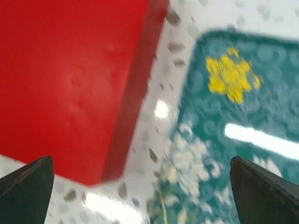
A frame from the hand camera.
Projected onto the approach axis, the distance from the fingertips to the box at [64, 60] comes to 7.7 inches.
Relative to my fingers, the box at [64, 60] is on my left.
